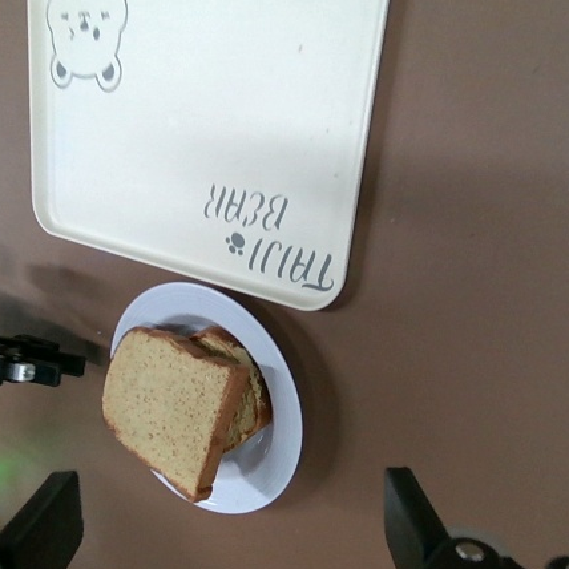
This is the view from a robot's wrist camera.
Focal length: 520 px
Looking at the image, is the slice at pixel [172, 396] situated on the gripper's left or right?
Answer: Left
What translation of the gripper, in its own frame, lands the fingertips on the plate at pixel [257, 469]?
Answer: 4 mm to the right, then 132 mm down, then 274 mm forward
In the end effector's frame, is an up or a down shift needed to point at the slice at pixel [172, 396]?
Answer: Down
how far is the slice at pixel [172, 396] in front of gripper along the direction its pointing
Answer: 259 mm
